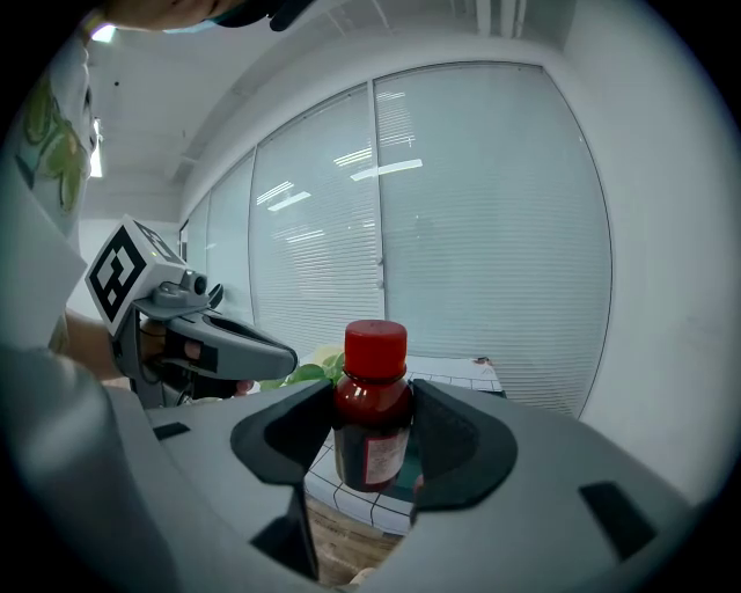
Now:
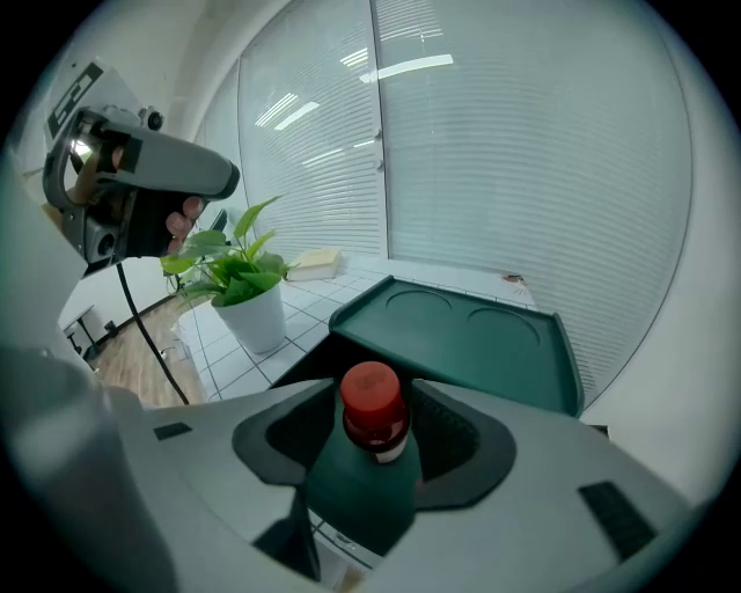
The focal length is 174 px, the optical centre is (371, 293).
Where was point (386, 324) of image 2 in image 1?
hidden
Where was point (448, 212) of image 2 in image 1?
[431, 318]
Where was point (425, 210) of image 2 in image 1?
[414, 316]
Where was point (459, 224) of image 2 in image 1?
[438, 326]
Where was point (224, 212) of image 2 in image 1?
[221, 288]
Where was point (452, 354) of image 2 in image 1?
hidden
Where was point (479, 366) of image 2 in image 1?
hidden
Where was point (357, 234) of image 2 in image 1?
hidden
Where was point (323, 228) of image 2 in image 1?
[329, 323]
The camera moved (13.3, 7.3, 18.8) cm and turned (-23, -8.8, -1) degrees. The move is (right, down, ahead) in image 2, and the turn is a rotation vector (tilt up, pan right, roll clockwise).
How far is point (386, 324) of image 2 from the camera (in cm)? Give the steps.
In image 1: hidden, so can't triangulate
Depth by eye: about 18.5 cm
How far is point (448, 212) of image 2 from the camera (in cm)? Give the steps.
In image 1: (431, 318)
Lens distortion: too large to triangulate
Depth by eye: about 46.5 cm
